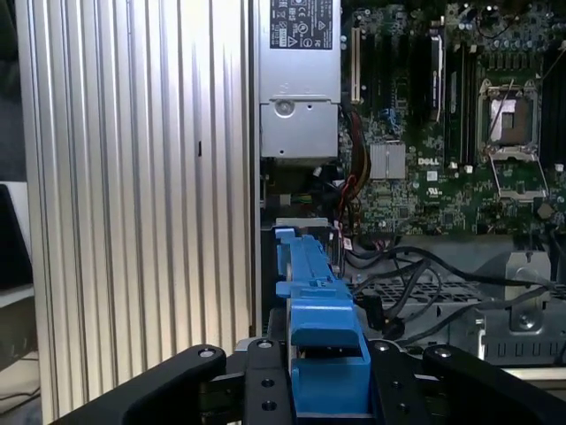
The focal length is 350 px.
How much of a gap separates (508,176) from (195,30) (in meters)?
0.449

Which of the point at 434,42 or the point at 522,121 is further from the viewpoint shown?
the point at 522,121

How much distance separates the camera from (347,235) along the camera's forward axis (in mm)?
458

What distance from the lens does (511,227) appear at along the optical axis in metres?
0.454

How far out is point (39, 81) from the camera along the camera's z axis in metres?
0.456

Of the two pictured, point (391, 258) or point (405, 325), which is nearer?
point (405, 325)

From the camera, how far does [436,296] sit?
1.291ft

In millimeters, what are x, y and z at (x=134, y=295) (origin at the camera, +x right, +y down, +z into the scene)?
(-199, 105, 470)

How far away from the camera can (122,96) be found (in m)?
0.456

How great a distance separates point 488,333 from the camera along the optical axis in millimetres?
368

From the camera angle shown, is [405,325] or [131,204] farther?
[131,204]

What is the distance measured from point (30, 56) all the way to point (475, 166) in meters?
0.594

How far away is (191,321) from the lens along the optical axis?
0.479 metres

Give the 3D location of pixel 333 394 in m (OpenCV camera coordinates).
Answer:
(0.015, 0.050, 0.099)

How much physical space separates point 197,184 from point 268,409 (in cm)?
41.0

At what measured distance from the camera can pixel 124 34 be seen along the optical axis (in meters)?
0.452

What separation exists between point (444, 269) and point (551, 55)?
0.990ft

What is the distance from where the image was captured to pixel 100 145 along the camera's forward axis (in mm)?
461

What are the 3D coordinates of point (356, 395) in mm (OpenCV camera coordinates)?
(21, 51, 99)

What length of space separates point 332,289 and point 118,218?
41.1 centimetres

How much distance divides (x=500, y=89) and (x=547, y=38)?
0.283 ft
